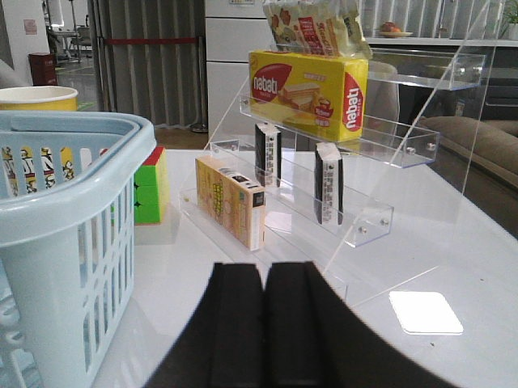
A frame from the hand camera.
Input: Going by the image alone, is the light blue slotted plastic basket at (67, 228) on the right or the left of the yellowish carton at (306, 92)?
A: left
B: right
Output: A
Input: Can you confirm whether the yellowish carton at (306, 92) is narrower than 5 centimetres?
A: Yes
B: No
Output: B
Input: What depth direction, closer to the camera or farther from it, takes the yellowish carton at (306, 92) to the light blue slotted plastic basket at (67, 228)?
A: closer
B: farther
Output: A
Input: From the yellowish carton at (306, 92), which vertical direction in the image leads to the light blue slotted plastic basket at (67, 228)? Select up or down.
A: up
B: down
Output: B
